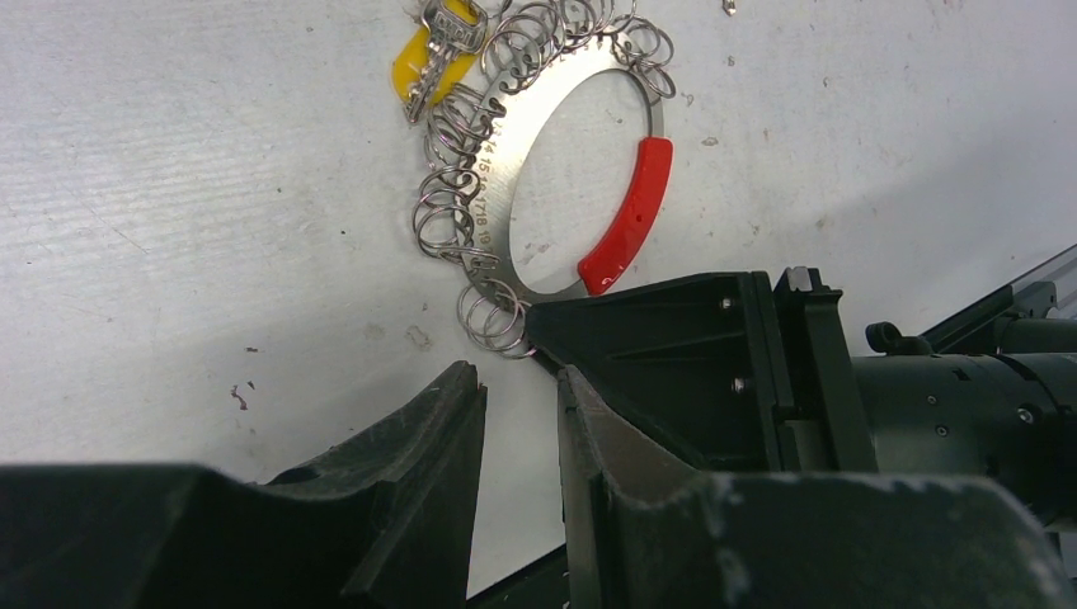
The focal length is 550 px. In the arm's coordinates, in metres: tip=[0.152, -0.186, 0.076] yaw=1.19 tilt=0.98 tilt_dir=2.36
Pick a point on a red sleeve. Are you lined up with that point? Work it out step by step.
Red sleeve: pixel (628, 216)
Spot straight below the gripper: (432, 353)
Error right in the picture ≈ 0.090 m
Error up in the picture ≈ 0.059 m
Picture right, in the arm's axes = (cos(yaw), sin(yaw)) = (cos(1.19), sin(1.19)) = (0.372, 0.928)
Picture up, in the arm's axes = (-sin(yaw), cos(yaw)) = (-0.928, 0.372)
Move = error right * picture right + error up * picture up = 0.090 * (0.372, 0.928) + 0.059 * (-0.928, 0.372) = (-0.021, 0.105) m
New position = tip + move = (0.152, -0.186) + (-0.021, 0.105) = (0.131, -0.081) m
Distance to move = sqrt((-0.021)^2 + 0.105^2) = 0.107 m
Lined up (within 0.02 m)? 0.107 >= 0.02, so no
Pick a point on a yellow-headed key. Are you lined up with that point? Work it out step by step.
Yellow-headed key: pixel (418, 62)
Spot straight below the gripper: (432, 353)
Error right in the picture ≈ -0.007 m
Error up in the picture ≈ 0.108 m
Picture right, in the arm's axes = (cos(yaw), sin(yaw)) = (cos(1.19), sin(1.19)) = (0.372, 0.928)
Picture up, in the arm's axes = (-sin(yaw), cos(yaw)) = (-0.928, 0.372)
Move = error right * picture right + error up * picture up = -0.007 * (0.372, 0.928) + 0.108 * (-0.928, 0.372) = (-0.103, 0.034) m
New position = tip + move = (0.152, -0.186) + (-0.103, 0.034) = (0.049, -0.152) m
Distance to move = sqrt((-0.103)^2 + 0.034^2) = 0.108 m
Lined up (within 0.02 m)? 0.108 >= 0.02, so no
